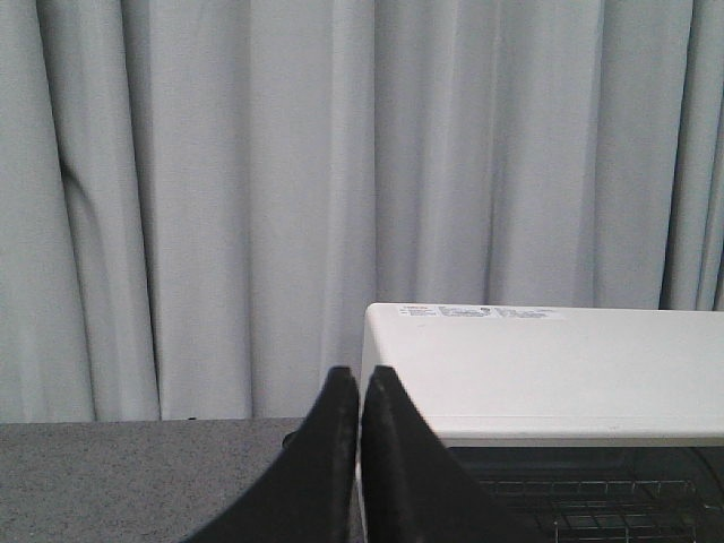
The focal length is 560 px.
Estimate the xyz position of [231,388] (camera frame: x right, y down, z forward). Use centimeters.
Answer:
(-15.6, 16.6, 66.3)

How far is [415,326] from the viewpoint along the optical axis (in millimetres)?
453

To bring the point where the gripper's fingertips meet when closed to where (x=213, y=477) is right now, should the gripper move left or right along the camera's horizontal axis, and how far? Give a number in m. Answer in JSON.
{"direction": "left", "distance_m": 0.150}

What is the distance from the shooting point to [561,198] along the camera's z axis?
0.650m

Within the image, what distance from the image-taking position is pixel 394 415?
8.9 centimetres

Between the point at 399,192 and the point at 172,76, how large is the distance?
0.276 m

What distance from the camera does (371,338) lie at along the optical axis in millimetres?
454

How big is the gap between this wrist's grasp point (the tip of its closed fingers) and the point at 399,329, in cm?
33.1

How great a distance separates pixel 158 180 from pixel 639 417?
1.594 feet

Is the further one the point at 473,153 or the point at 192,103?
the point at 473,153

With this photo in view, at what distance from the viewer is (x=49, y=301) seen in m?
0.606

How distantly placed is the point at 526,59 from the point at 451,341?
362 millimetres

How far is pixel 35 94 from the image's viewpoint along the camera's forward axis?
0.556 m

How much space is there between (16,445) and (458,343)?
49.5 centimetres

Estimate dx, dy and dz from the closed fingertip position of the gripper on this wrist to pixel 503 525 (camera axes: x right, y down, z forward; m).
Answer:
(0.016, -0.002, -0.053)

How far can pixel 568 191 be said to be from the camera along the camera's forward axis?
2.122 feet

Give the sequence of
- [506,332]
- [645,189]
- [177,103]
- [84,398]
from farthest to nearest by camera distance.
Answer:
[645,189], [84,398], [177,103], [506,332]

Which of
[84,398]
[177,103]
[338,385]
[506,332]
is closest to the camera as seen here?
[338,385]

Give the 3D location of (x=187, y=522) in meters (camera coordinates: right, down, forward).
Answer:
(-0.158, 0.246, 0.507)

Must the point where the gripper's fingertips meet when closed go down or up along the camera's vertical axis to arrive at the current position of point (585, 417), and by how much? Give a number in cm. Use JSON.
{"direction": "down", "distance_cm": 6.7}

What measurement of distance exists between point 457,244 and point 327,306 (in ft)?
0.561

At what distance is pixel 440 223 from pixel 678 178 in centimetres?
31.0

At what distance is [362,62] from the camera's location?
0.584m

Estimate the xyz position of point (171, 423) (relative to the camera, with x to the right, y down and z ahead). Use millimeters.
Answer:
(-223, 204, 654)

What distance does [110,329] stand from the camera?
633mm

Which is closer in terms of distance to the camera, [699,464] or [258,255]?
[699,464]

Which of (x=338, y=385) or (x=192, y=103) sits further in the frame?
(x=192, y=103)
